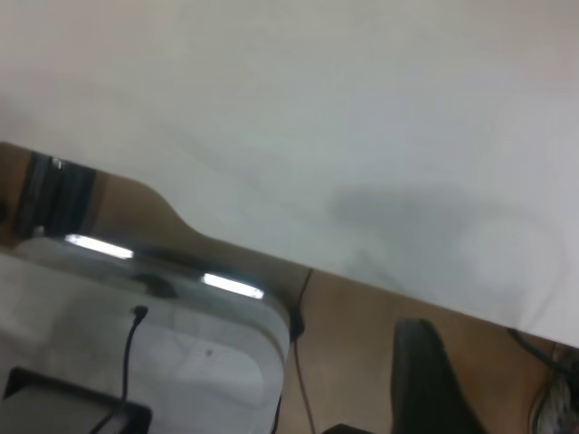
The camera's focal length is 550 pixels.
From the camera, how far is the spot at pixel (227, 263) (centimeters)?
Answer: 120.2 cm.
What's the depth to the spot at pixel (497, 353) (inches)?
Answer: 49.3 in.
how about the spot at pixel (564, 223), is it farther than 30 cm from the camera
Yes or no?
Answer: Yes.
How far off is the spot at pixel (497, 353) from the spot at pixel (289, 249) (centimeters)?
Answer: 100.6 cm.
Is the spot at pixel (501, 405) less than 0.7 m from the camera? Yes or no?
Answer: No.
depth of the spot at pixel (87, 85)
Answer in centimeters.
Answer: 41.1 cm.
